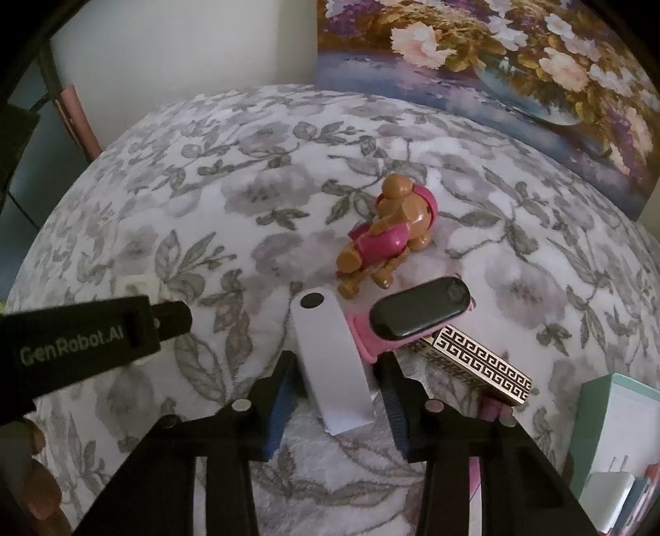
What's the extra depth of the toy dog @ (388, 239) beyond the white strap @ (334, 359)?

~43 mm

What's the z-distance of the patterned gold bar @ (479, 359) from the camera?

~106 mm

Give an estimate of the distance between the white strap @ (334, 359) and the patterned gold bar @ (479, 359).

~74 mm

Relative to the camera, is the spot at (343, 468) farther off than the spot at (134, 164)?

no

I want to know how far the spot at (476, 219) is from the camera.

~169 mm

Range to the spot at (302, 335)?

~91 mm

